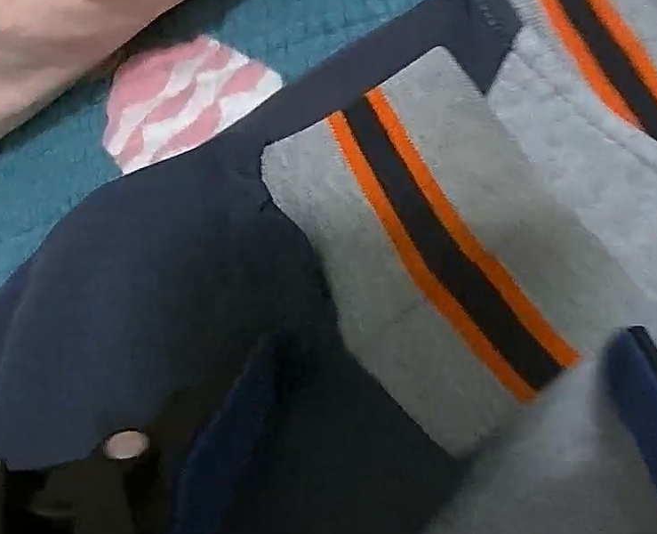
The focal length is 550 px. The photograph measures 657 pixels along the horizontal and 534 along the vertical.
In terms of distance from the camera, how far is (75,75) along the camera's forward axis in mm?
195

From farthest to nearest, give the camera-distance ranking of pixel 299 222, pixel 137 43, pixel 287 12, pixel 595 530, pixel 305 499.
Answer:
pixel 137 43 > pixel 287 12 > pixel 299 222 > pixel 305 499 > pixel 595 530

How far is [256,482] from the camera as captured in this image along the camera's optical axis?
116 millimetres

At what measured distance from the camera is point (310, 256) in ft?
0.44

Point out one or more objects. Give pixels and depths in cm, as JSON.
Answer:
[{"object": "grey striped cuff", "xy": [426, 236], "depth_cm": 12.3}]

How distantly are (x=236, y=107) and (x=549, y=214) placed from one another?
10.7cm

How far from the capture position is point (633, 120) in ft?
0.35

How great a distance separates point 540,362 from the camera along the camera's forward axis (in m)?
0.11

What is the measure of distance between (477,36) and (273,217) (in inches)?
2.78

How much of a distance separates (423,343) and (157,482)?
0.212ft

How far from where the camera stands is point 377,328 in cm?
12.2

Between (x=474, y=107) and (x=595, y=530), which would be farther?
(x=474, y=107)

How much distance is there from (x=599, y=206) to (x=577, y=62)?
0.119 ft

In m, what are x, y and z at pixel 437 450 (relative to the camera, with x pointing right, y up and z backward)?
(0.022, -0.039, -0.110)

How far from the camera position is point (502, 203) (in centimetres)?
11.9

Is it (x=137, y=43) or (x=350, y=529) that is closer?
(x=350, y=529)

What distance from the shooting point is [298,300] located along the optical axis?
0.13 metres

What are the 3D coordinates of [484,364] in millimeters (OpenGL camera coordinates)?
(32, -21, -111)
